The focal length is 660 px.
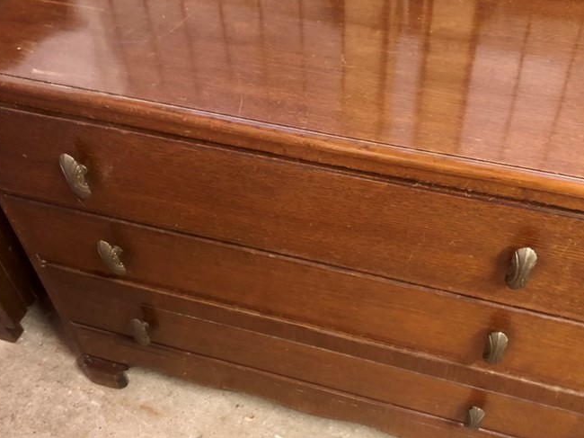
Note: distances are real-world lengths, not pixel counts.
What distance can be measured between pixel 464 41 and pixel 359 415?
2.17 ft

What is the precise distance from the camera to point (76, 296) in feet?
3.94

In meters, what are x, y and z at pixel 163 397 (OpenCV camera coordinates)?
(-0.27, 0.37, 1.38)

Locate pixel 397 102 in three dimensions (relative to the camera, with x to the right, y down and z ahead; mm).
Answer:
(127, -140, 786)

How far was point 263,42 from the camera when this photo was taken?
90 centimetres

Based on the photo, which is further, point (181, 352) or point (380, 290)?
point (181, 352)

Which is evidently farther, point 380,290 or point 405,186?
point 380,290

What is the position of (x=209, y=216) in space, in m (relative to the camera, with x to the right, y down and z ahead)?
(-0.11, 0.00, 0.92)

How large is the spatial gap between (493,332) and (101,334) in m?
0.75

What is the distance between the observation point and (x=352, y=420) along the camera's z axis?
118 centimetres

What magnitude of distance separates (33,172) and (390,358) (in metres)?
0.60

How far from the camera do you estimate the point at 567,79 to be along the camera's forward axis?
80cm

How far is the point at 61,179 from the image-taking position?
0.97m

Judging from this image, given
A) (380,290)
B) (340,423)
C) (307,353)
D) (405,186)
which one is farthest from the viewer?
(340,423)

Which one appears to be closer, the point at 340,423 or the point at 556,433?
the point at 556,433

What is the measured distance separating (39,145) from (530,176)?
0.65 m

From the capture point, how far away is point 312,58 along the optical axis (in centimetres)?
86

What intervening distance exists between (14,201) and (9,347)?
22.5 inches

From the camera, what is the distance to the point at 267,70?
2.78ft

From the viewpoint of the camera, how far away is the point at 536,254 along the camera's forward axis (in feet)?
2.49

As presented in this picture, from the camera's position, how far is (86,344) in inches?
51.7

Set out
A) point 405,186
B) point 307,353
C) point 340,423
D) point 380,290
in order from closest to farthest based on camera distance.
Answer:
point 405,186 < point 380,290 < point 307,353 < point 340,423

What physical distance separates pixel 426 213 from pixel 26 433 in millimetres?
990
